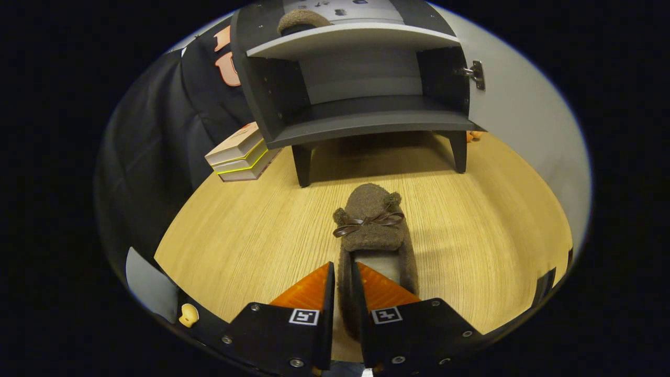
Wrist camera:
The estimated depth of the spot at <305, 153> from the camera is 29.5 cm.
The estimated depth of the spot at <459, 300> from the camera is 11.9 cm.
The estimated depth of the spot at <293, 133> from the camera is 24.5 cm.
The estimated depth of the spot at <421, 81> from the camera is 33.7 cm.
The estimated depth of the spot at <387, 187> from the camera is 28.6 cm.
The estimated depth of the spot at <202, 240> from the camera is 27.4 cm.
